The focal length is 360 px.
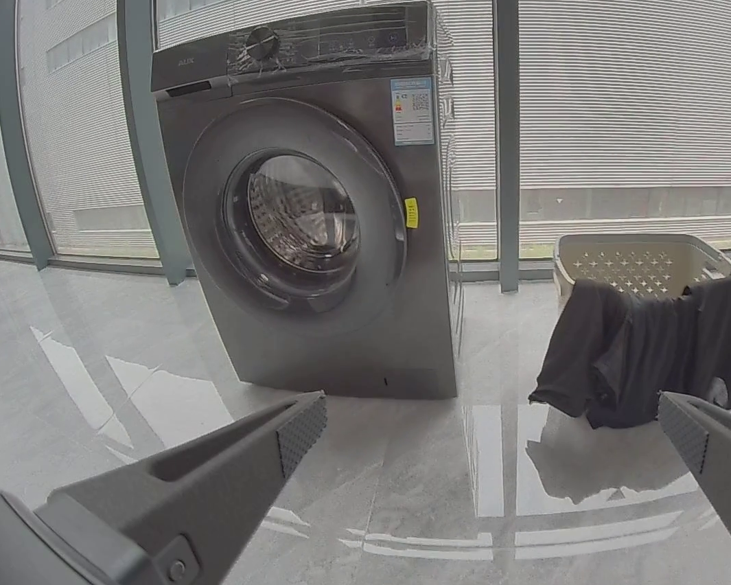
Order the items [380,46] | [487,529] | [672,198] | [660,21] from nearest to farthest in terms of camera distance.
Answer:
[380,46]
[487,529]
[660,21]
[672,198]

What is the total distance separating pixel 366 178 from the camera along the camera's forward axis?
1.887ft

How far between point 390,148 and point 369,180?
0.208 ft

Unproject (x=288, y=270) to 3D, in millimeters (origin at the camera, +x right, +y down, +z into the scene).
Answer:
(-172, -45, 825)

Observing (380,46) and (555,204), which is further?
(555,204)

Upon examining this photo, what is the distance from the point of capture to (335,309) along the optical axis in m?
0.776

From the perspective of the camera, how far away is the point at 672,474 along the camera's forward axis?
19.77 inches

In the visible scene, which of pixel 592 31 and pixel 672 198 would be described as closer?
pixel 592 31

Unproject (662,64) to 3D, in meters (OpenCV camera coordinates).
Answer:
(0.949, -0.745, 0.739)

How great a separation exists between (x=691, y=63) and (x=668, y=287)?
0.843 meters

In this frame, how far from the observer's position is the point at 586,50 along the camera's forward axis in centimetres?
81.8

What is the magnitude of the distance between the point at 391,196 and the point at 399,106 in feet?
0.486

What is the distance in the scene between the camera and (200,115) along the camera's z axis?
0.642 m

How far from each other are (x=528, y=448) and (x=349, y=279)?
1.658ft

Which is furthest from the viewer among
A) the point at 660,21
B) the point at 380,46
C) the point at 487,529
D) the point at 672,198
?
the point at 672,198

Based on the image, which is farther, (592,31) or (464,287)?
(464,287)

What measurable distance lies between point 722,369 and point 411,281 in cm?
64.2

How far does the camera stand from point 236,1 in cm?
109.1

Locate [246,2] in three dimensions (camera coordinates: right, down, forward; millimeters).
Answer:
(-522, -1015, 1081)

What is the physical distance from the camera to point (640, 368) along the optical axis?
52.4 centimetres

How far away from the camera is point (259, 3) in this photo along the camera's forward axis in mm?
1069

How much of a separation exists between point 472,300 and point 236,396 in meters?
0.783

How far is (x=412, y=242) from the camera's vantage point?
2.116ft
